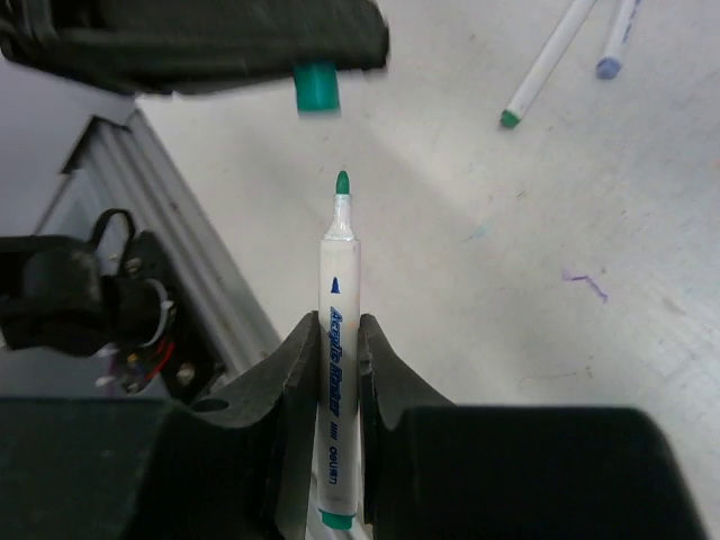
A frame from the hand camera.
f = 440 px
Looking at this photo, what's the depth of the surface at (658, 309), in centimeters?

22.9 centimeters

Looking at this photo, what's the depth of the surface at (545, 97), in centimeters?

27.7 centimeters

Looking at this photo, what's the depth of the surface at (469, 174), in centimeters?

29.6 centimeters

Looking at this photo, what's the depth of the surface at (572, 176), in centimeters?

26.2 centimeters

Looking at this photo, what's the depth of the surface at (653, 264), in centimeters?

23.3 centimeters

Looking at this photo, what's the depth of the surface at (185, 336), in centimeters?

41.6 centimeters

